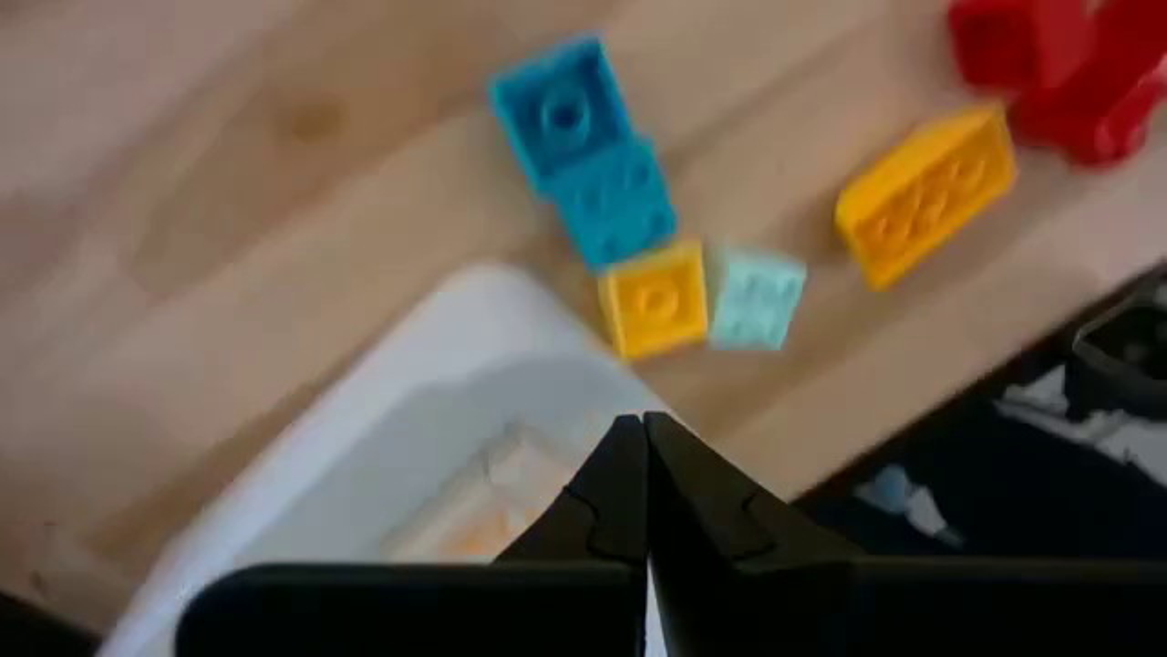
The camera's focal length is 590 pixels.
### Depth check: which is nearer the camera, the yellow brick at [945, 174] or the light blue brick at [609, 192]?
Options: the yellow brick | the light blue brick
the light blue brick

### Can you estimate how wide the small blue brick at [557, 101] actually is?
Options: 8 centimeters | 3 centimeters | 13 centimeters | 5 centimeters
3 centimeters

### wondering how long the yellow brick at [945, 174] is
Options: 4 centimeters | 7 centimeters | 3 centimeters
7 centimeters

